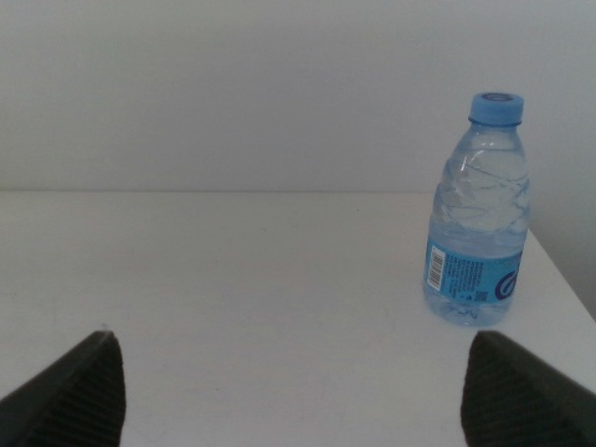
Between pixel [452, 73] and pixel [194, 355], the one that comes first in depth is pixel [194, 355].
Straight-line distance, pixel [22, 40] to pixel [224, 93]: 22 centimetres.
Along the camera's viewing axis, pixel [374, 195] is 65 centimetres out.
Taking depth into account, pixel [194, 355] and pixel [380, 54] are 36 centimetres apart.
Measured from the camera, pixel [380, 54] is 58 centimetres away.
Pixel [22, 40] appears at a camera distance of 58 centimetres.
